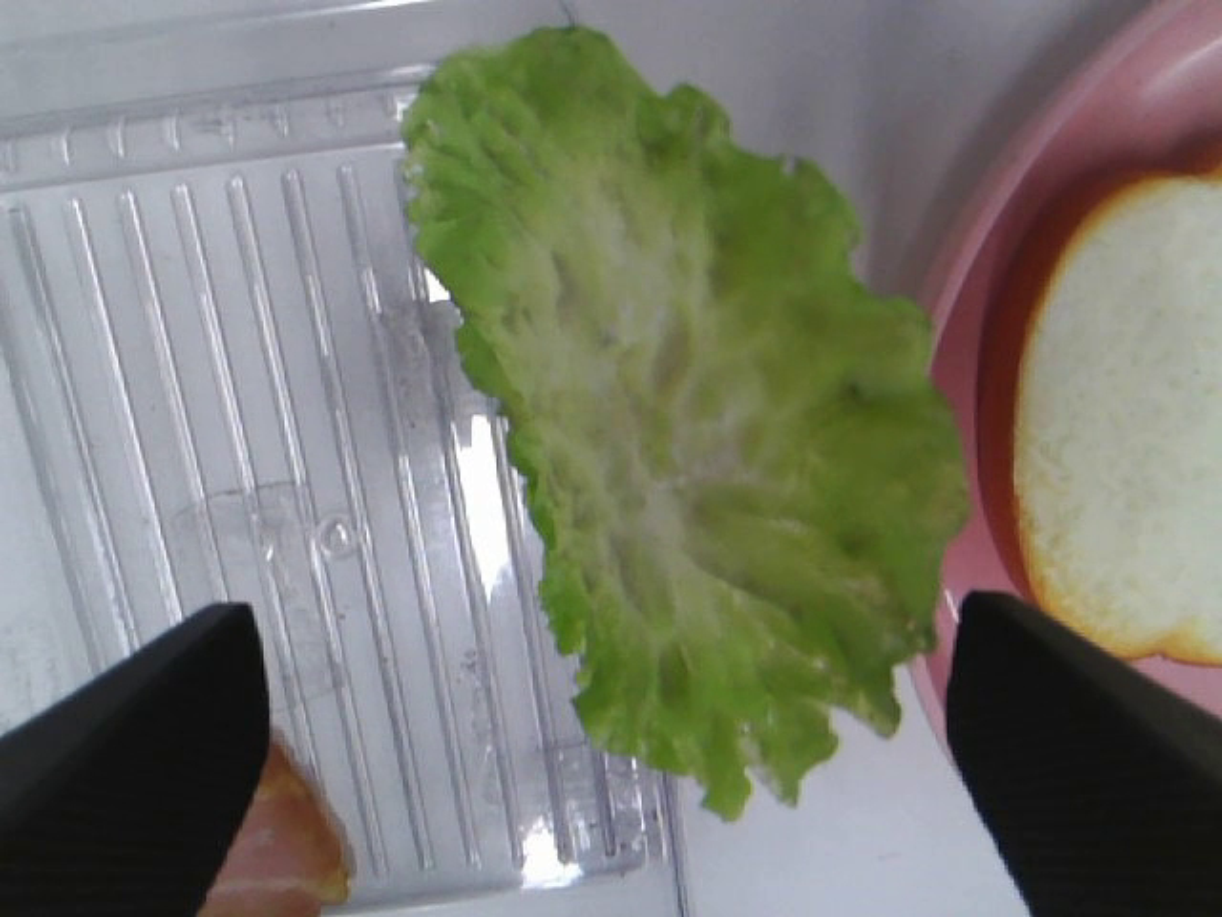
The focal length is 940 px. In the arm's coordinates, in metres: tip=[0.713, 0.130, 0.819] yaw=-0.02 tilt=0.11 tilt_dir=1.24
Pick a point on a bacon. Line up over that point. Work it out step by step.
Bacon: at (287, 870)
Spot straight below the gripper: (596, 548)
Gap right in the picture ≈ -0.068 m
Gap up in the picture ≈ -0.098 m
Picture right, in the arm's axes = (cos(yaw), sin(yaw)) = (cos(-0.02), sin(-0.02)) = (1.000, -0.020)
Picture up, in the arm's axes = (-sin(yaw), cos(yaw)) = (0.020, 1.000)
Move = gap right * picture right + gap up * picture up = -0.068 * (1.000, -0.020) + (-0.098) * (0.020, 1.000) = (-0.070, -0.097) m
Goal = tip + move = (0.713, 0.130) + (-0.070, -0.097) = (0.643, 0.033) m
Length of the move = sqrt((-0.070)^2 + (-0.097)^2) = 0.120 m
Lined up already (within 0.02 m)? 0.120 >= 0.02, so no
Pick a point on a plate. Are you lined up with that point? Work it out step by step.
Plate: at (1138, 106)
Spot straight below the gripper: (596, 548)
Gap right in the picture ≈ 0.101 m
Gap up in the picture ≈ 0.074 m
Picture right, in the arm's axes = (cos(yaw), sin(yaw)) = (cos(-0.02), sin(-0.02)) = (1.000, -0.020)
Picture up, in the arm's axes = (-sin(yaw), cos(yaw)) = (0.020, 1.000)
Move = gap right * picture right + gap up * picture up = 0.101 * (1.000, -0.020) + 0.074 * (0.020, 1.000) = (0.102, 0.072) m
Goal = tip + move = (0.713, 0.130) + (0.102, 0.072) = (0.815, 0.202) m
Length of the move = sqrt(0.102^2 + 0.072^2) = 0.125 m
Lined up (within 0.02 m)? 0.125 >= 0.02, so no
